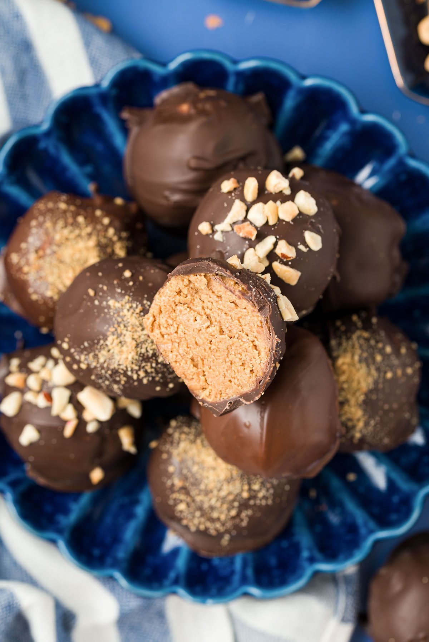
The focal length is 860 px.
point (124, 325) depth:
7.8 inches
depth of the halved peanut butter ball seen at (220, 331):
7.2 inches
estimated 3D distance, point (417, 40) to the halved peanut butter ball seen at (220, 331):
5.0 inches
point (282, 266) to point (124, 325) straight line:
1.5 inches
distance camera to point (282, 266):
7.5 inches
